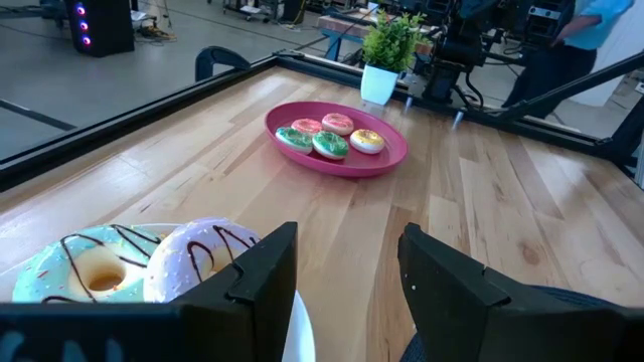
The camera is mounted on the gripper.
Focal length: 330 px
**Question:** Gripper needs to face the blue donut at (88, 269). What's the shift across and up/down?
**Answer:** 128 mm left, 39 mm down

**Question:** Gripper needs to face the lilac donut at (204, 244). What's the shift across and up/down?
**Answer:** 64 mm left, 20 mm down

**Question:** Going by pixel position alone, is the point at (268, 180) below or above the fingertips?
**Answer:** above

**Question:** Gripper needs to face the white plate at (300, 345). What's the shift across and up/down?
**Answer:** 25 mm left, 102 mm down

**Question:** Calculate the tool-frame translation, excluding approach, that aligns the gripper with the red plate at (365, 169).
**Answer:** 37 mm right, 60 mm down

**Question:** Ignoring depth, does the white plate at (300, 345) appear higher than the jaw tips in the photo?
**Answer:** no

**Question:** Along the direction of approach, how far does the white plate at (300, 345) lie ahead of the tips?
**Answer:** 53 mm

